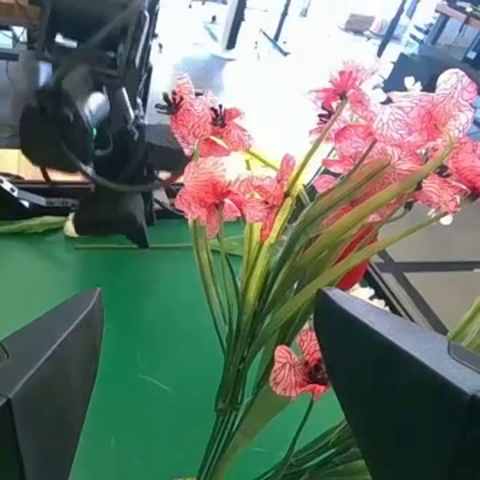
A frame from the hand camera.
* **the pink flowers seen at x=342, y=159 forward offset from the fingertips along the tool axis:** 9.6 centimetres.
* **the pink flowers seen at x=342, y=159 left-right relation to gripper:** Right.
